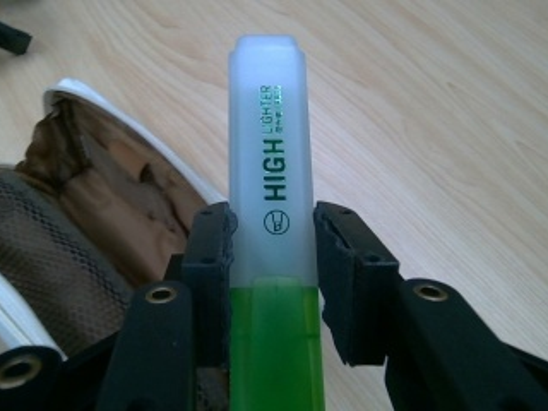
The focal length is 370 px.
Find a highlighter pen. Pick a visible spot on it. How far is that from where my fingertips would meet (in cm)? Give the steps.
Where the fingertips would meet: at (270, 227), depth ≈ 11.2 cm
Highlighter pen: at (274, 303), depth ≈ 9.0 cm
Ahead = object depth - fingertip depth = 9.0 - 11.2 = -2.2 cm
Right of the fingertips ≈ -0.1 cm
Down from the fingertips ≈ 1.7 cm
Distance = sqrt(ahead^2 + right^2 + down^2) = sqrt((-2.2)^2 + (-0.1)^2 + 1.7^2) = 2.8 cm
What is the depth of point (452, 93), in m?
0.325
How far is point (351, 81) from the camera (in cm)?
33.3
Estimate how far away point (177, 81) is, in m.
0.335
